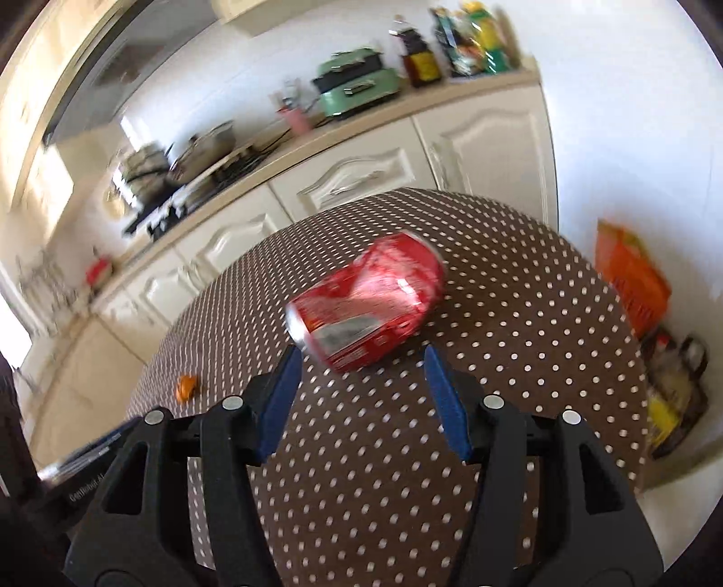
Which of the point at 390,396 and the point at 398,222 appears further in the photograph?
the point at 398,222

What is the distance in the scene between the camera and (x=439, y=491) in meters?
0.108

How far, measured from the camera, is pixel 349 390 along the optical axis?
0.182 meters

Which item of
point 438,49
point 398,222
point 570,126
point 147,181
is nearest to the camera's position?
point 398,222

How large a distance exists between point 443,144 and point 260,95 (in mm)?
842

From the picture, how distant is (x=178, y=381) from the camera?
27.2 centimetres

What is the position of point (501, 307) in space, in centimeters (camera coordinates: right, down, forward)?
(9.6, 2.1, 17.8)

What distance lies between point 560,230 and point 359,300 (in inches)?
37.80

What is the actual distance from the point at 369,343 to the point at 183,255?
866 mm

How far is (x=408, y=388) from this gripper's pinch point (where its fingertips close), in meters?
0.056

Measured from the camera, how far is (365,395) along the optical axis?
0.571 ft

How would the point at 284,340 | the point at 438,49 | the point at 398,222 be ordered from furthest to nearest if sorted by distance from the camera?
the point at 438,49
the point at 398,222
the point at 284,340

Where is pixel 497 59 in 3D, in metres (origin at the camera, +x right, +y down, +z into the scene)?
(0.363, -0.593, 0.515)

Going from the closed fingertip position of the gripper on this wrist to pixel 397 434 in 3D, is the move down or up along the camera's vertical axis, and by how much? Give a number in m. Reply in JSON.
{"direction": "down", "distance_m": 0.055}

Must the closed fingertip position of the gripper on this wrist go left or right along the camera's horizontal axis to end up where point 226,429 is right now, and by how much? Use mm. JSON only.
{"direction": "left", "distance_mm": 36}

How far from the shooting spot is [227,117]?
3.242 ft

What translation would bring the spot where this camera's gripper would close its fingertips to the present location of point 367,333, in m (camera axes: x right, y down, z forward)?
(0.001, -0.004, 0.033)

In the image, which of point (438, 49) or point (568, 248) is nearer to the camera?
point (568, 248)

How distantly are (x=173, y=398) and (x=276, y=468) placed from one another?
0.194 metres

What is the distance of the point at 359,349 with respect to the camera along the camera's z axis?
162mm

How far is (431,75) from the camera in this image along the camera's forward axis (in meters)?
0.723

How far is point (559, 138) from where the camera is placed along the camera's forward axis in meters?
0.579

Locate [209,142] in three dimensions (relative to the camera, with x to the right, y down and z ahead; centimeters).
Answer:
(-53.0, -46.9, 77.4)

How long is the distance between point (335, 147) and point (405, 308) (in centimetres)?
58.5

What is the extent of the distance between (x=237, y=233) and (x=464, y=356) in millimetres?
755

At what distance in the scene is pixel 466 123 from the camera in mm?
607

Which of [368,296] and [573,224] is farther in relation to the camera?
[573,224]
